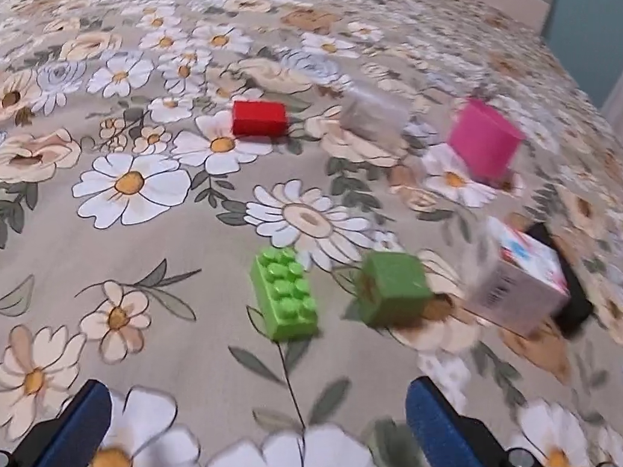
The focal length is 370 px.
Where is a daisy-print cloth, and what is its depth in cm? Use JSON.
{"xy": [36, 207], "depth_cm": 20.2}
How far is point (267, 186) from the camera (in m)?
0.235
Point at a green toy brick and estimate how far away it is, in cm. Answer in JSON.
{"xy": [283, 296], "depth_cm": 17.0}
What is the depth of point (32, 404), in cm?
14.1
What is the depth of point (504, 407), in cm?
16.0
